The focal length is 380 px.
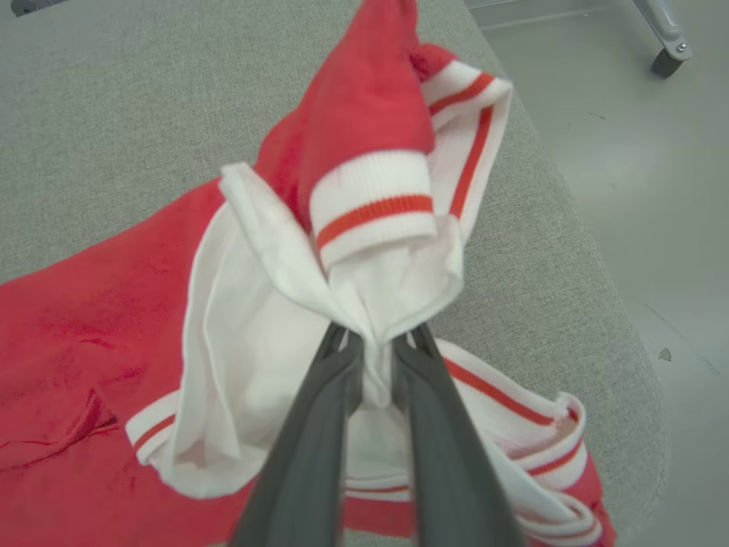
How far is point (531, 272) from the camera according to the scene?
21.2 cm

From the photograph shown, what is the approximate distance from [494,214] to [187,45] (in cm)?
24.2

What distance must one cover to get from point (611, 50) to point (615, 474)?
34.85 inches

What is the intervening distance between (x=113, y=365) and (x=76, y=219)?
0.095 metres

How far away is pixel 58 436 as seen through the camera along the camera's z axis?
0.170 meters

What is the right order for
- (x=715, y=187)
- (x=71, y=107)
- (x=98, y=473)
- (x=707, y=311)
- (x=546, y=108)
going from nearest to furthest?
1. (x=98, y=473)
2. (x=71, y=107)
3. (x=707, y=311)
4. (x=715, y=187)
5. (x=546, y=108)

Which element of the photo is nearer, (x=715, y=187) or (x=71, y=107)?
(x=71, y=107)

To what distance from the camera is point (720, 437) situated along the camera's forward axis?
448 mm

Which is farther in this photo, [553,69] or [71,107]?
[553,69]

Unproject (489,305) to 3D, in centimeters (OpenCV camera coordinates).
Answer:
(6.8, 1.7, 20.5)

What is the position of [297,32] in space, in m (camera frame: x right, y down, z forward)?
(-0.048, -0.173, 0.265)

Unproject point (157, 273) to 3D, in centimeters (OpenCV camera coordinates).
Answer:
(-10.5, 0.0, 18.8)

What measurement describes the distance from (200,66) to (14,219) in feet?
0.493

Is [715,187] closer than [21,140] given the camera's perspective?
No

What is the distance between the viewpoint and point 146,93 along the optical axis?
0.244 metres

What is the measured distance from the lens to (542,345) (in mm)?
200

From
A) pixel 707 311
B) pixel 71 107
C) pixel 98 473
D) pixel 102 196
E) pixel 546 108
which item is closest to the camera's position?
pixel 98 473

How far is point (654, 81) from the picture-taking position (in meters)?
0.717

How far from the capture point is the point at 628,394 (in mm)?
196

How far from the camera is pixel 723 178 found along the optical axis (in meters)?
0.591

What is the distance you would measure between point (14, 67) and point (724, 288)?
0.824m

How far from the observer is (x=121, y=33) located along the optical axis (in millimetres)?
265

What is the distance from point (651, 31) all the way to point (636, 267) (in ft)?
1.965
